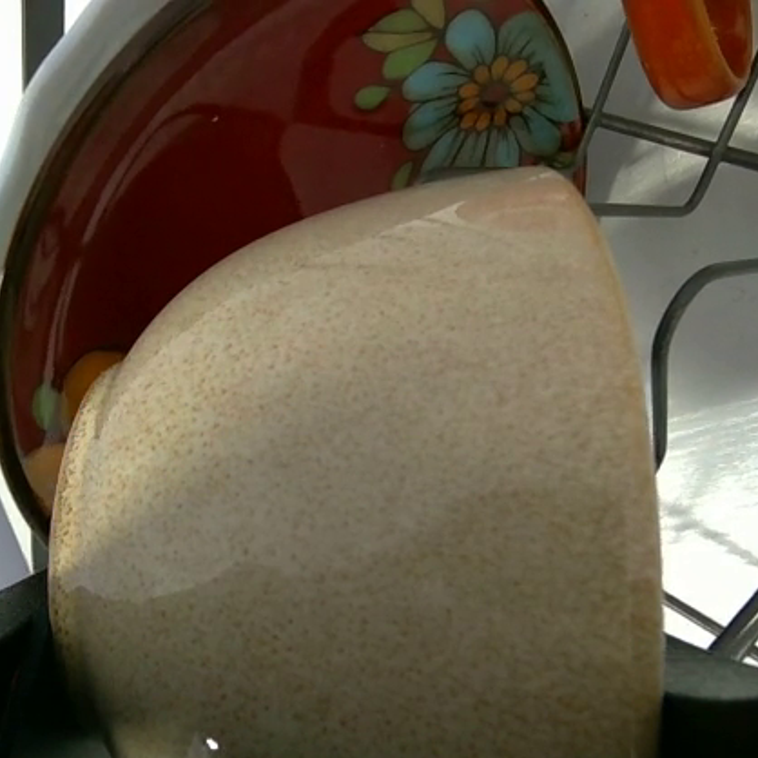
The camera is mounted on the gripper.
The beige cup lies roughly 7.8 cm from the fingertips.
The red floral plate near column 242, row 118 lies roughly 7.9 cm from the fingertips.
